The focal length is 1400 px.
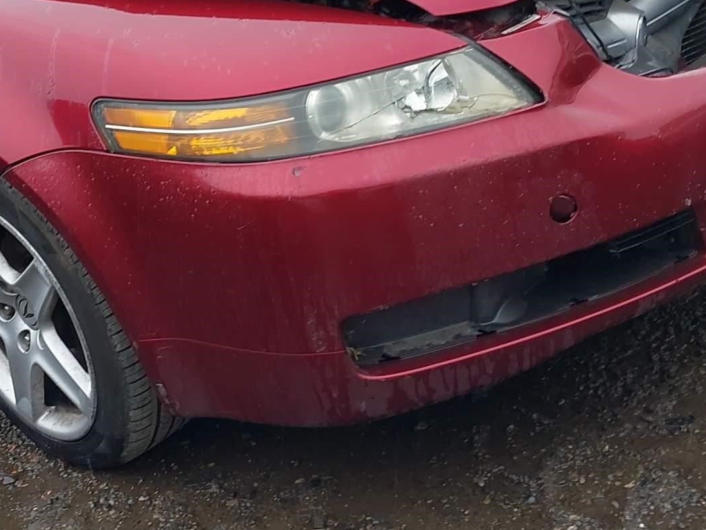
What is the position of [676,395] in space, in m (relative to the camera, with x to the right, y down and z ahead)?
(0.61, 0.24, 2.84)

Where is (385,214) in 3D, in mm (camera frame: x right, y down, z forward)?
(51, -81, 2263)

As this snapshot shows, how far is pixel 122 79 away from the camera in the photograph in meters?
2.36

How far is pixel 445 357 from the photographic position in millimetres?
2417

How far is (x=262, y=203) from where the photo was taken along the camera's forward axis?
2.27 m

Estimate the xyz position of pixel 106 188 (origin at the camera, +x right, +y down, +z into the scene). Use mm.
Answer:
(-424, -129, 2405)

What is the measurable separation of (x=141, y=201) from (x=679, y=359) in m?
1.19

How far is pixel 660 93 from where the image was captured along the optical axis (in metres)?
2.39

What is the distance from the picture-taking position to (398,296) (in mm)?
2329

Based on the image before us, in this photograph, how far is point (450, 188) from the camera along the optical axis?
227 cm

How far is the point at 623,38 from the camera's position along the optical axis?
2.50 meters

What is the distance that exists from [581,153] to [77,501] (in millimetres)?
1290

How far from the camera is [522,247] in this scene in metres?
2.33

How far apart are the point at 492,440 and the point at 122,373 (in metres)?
0.73

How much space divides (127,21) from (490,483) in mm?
1077

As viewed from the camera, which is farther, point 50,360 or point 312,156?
point 50,360

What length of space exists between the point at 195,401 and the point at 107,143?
0.52 metres

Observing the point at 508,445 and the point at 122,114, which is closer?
the point at 122,114

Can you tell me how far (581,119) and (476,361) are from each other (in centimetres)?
44

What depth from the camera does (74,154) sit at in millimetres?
2427
